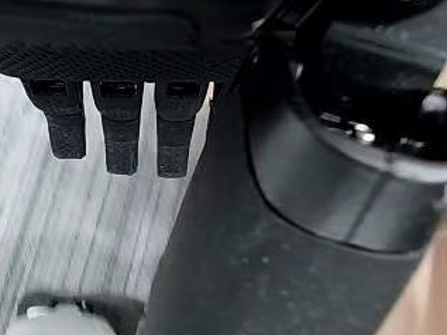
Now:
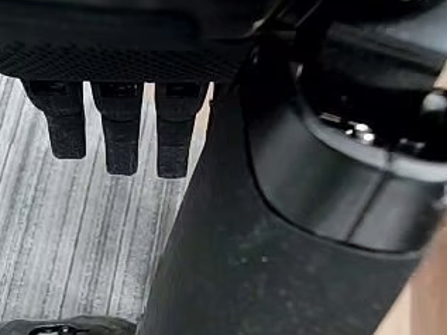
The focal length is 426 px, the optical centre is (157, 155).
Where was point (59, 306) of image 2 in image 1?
[80, 279]
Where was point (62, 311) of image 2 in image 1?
[82, 285]
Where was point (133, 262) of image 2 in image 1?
[152, 243]
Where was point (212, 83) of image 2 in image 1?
on the gripper
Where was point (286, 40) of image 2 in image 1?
on the gripper
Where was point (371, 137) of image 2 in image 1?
on the gripper
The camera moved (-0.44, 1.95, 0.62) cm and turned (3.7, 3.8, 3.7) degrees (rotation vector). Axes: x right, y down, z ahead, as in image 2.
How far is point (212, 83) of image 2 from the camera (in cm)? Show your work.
Same point in image 1: it moves with the camera, so can't triangulate
Depth ≈ 8.0 cm
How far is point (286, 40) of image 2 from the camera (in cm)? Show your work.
Same point in image 1: it moves with the camera, so can't triangulate
Depth ≈ 6.3 cm
